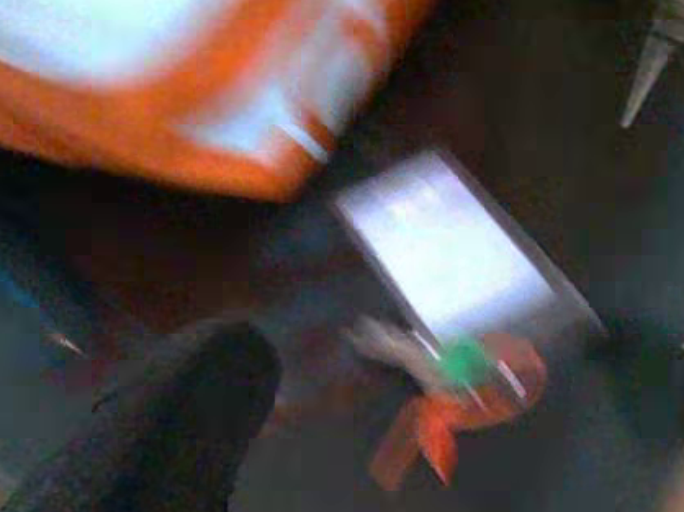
From the surface at (477, 377) to the surface at (447, 242) it is 2.6 in.
From the viewpoint of this photo, the surface at (427, 203) is 11.7 in away.
Depth comparison of the surface at (583, 350) and the surface at (367, 148): the farther is the surface at (367, 148).
The z-distance from the camera to the surface at (447, 242) is 11.1 in.
Relative to the camera, the surface at (459, 383) sits at a depth of 9.4 in.
Between the surface at (477, 377) and the surface at (85, 458), the one closer to the camera is the surface at (85, 458).
